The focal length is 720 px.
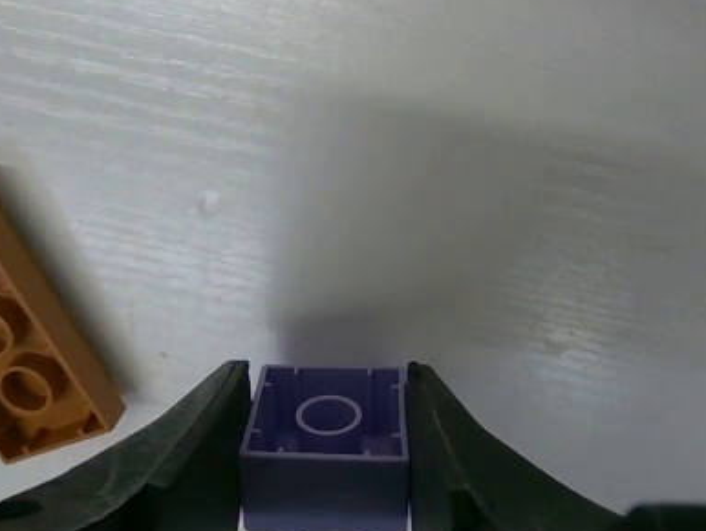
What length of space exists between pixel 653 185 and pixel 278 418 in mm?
87

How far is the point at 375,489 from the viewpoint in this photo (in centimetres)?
12.5

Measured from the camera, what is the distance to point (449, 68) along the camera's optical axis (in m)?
0.136

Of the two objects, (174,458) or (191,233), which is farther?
(191,233)

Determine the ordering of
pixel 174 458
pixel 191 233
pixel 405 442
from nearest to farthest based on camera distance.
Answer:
1. pixel 174 458
2. pixel 405 442
3. pixel 191 233

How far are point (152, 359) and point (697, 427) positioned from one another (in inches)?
5.01

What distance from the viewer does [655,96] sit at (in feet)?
0.440

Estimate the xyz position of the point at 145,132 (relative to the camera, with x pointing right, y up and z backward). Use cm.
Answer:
(-4.2, 2.7, -14.6)

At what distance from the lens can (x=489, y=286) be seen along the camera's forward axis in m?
0.153

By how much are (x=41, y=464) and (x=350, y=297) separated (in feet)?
0.315

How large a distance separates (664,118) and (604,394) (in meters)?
0.063

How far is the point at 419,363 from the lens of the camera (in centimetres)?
15.8

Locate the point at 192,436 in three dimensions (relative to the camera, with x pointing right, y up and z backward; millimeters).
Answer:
(-23, -24, -101)

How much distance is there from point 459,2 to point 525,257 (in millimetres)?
52

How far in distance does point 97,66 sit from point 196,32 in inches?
0.84

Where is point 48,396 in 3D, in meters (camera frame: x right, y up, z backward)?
(-0.069, -0.030, -0.161)

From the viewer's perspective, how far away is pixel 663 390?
159 millimetres

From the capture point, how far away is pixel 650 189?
0.141 meters

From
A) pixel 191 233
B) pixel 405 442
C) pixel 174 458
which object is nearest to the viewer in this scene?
pixel 174 458

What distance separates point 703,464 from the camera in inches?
6.56

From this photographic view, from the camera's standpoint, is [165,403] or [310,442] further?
[165,403]

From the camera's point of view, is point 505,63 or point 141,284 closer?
point 505,63

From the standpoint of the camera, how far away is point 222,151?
14.6 centimetres
